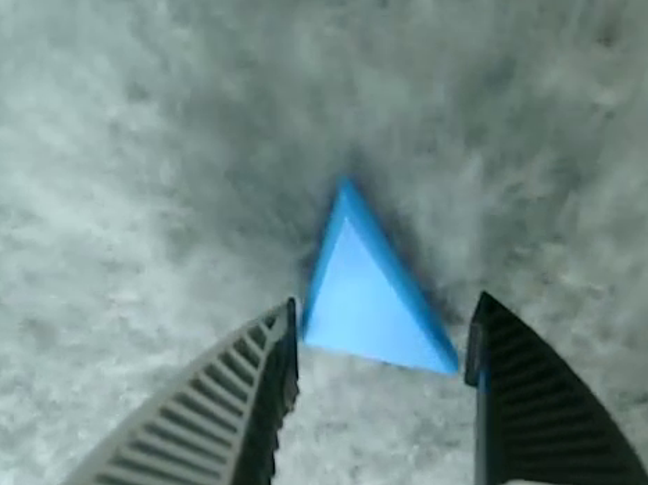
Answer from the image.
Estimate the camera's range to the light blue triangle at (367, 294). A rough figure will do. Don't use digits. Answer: One hundred seventeen millimetres
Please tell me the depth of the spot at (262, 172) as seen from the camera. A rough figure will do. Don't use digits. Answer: One hundred seventeen millimetres
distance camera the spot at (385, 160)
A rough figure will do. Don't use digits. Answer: One hundred seventeen millimetres
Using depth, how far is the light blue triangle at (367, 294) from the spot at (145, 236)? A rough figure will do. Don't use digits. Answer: Forty-four millimetres
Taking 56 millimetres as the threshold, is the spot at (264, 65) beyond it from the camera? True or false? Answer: True
